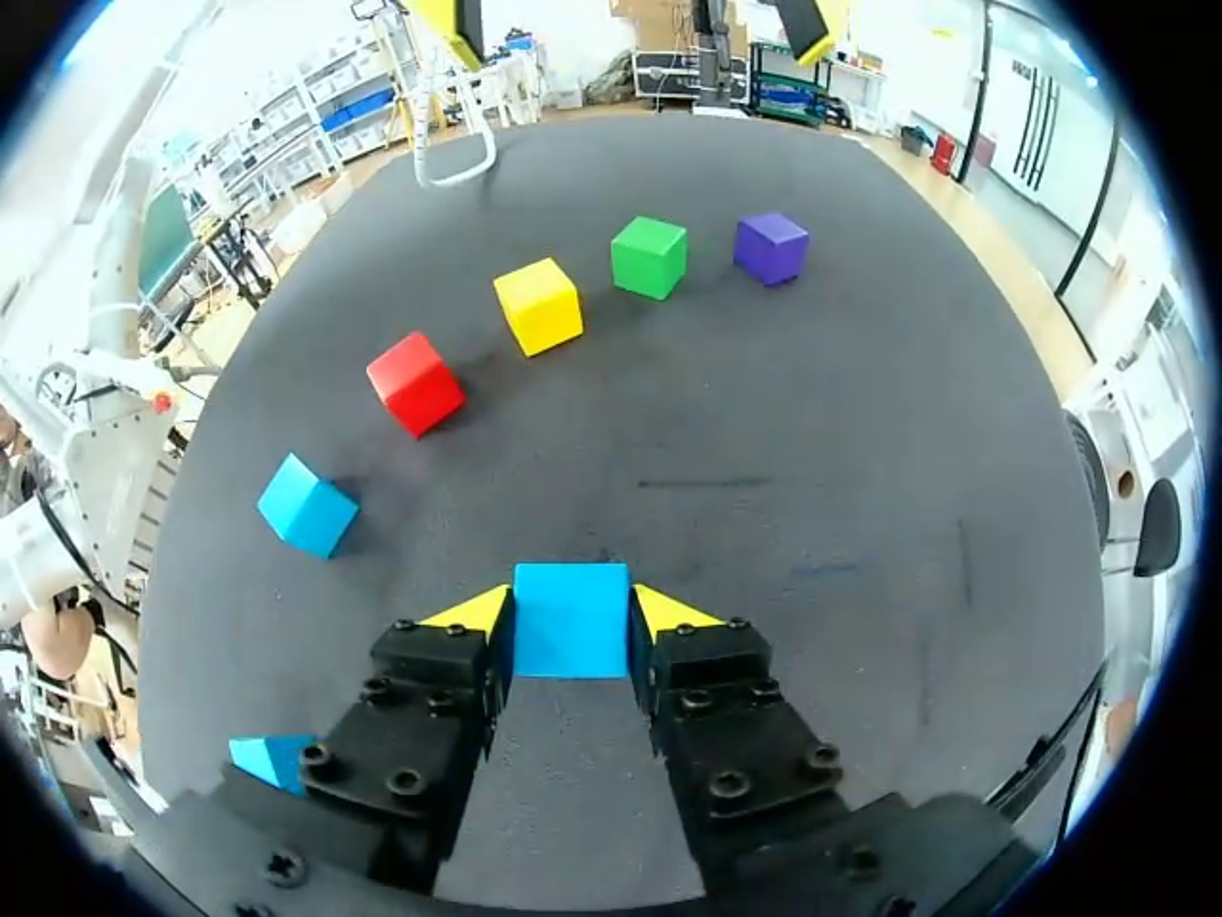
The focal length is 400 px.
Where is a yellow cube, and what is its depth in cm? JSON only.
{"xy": [541, 304], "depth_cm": 17.0}
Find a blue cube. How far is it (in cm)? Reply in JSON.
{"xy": [302, 507], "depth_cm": 13.0}
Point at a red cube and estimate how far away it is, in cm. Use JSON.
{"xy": [417, 390], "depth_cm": 15.8}
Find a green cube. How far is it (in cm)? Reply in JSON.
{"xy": [652, 247], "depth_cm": 17.9}
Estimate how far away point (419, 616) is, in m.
0.135
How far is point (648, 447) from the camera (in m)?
0.160
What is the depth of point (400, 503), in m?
0.161
